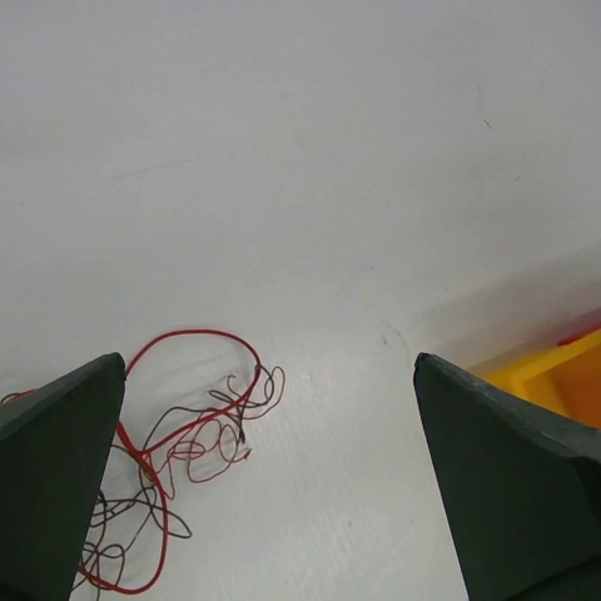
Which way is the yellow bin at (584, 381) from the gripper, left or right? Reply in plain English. To bring the tool in line with the yellow bin at (584, 381), nudge it right.
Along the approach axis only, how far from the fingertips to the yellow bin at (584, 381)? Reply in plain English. Moving straight along its axis, the tool tip reaches the level of the yellow bin at (584, 381) after 14.9 centimetres.
